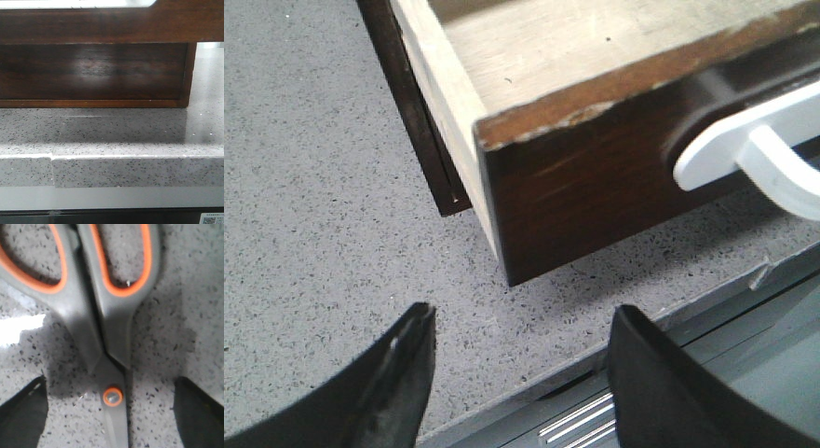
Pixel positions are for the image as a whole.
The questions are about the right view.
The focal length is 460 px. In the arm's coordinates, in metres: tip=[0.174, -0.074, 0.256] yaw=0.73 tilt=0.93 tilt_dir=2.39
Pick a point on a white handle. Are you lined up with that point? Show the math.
White handle: pixel (745, 150)
Where the gripper would land if it went straight down: (542, 422)
Offset right in the picture ≈ 0.066 m
Offset up in the picture ≈ 0.053 m
Picture right, in the arm's axes = (cos(yaw), sin(yaw)) = (cos(0.73), sin(0.73)) = (0.745, 0.667)
Picture up, in the arm's axes = (-sin(yaw), cos(yaw)) = (-0.667, 0.745)
Move = offset right × picture right + offset up × picture up = 0.066 × (0.745, 0.667) + 0.053 × (-0.667, 0.745) = (0.014, 0.084) m
Target = tip + move = (0.174, -0.074) + (0.014, 0.084) = (0.188, 0.010) m
Length of the move = √(0.014² + 0.084²) = 0.085 m
Lined up (within 0.02 m)? 0.085 ≥ 0.02, so no
